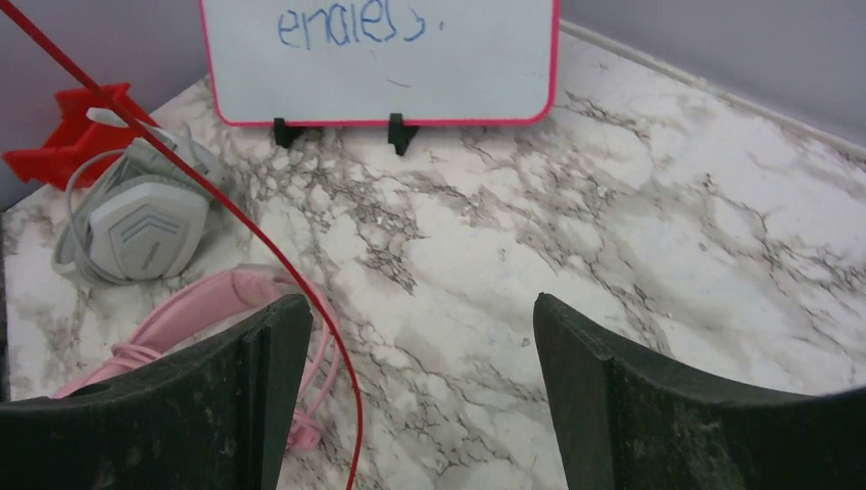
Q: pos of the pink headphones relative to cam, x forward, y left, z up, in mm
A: (388, 165, -34)
